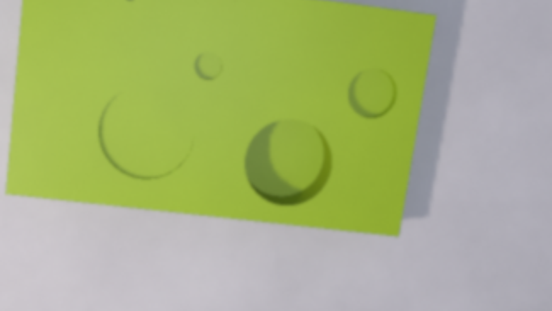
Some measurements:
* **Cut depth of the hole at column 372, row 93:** 0.7 cm
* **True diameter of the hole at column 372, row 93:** 2.7 cm
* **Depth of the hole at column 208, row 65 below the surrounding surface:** 0.4 cm
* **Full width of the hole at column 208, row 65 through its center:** 1.5 cm
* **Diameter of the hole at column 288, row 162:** 4.8 cm
